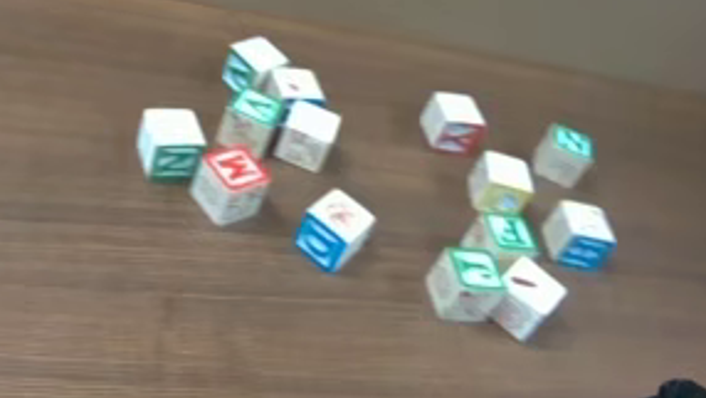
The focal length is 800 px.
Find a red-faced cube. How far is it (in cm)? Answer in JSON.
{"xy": [230, 184], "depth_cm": 44.4}
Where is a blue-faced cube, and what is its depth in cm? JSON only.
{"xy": [336, 226], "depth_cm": 44.4}
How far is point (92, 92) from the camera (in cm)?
51.0
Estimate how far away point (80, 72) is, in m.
0.521
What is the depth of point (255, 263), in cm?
44.5
